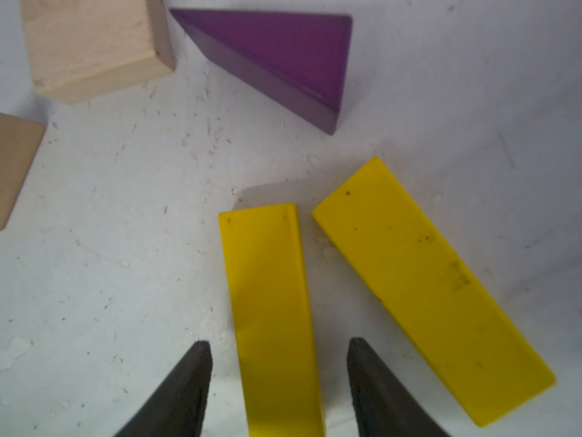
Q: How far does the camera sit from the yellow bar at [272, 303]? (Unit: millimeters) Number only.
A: 95
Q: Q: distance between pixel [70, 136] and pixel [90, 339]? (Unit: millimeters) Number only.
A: 97
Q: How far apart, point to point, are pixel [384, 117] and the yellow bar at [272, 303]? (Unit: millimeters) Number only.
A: 83
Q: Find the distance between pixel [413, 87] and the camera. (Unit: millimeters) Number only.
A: 100
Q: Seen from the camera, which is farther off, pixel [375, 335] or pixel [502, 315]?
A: pixel [375, 335]
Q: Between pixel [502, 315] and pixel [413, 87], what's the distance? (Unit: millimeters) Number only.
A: 84
